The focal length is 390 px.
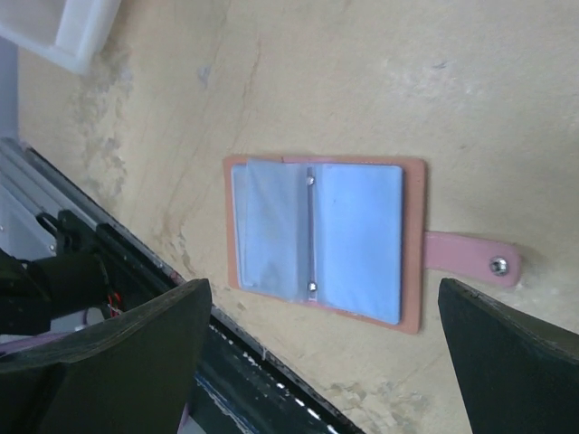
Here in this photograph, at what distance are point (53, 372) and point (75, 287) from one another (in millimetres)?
381

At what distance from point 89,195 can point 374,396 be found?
0.377 m

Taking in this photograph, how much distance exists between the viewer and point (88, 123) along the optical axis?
0.439m

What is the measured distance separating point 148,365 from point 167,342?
0.45 inches

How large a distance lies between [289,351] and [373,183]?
0.154m

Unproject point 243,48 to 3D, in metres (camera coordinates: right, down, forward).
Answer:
(-0.032, -0.120, 0.284)

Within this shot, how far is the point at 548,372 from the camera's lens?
0.225 ft

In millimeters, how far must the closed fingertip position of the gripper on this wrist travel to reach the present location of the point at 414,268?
96

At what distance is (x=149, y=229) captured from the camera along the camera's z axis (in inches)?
15.64

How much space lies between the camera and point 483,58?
0.186 m

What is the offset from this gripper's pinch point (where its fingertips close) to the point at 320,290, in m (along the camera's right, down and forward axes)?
(0.009, 0.022, 0.118)

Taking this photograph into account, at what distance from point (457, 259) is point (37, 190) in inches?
20.64

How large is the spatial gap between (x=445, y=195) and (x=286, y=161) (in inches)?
4.40

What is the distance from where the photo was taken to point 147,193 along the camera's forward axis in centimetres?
38.9

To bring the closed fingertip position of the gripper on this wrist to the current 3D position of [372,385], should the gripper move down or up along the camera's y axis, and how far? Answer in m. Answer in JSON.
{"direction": "down", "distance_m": 0.086}

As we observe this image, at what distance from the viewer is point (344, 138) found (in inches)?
9.59

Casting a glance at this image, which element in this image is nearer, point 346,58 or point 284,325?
point 346,58

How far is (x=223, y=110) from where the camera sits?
307 mm

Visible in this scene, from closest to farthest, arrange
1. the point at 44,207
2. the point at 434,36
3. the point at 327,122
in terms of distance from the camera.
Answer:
1. the point at 434,36
2. the point at 327,122
3. the point at 44,207

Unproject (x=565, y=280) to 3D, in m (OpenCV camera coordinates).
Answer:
(0.134, 0.031, 0.177)

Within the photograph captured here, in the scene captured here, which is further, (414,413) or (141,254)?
(141,254)

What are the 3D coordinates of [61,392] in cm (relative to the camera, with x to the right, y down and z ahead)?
(-3.7, 2.9, 6.8)

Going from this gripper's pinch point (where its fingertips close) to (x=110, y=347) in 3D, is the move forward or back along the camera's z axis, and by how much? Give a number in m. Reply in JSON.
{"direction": "back", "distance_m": 0.065}

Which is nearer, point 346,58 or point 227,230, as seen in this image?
point 346,58

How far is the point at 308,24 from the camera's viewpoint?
24.8 cm

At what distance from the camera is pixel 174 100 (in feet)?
1.123

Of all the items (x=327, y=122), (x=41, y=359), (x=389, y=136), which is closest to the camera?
(x=41, y=359)
